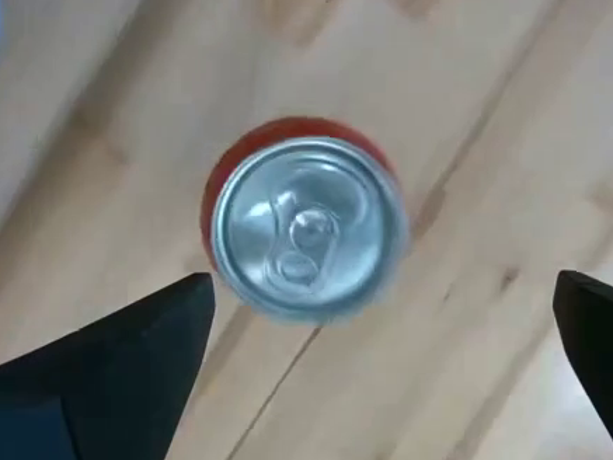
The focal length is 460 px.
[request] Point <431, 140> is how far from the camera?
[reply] Its depth is about 25.6 cm.
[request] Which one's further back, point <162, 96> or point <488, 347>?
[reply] That's point <488, 347>.
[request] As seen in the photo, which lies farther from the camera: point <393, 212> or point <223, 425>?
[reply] Point <223, 425> sits farther back.
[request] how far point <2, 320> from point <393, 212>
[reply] It's about 22.6 cm.
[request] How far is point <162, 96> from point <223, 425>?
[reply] 18.8 cm or so.
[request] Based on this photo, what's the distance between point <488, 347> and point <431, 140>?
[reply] Just about 13.6 cm.
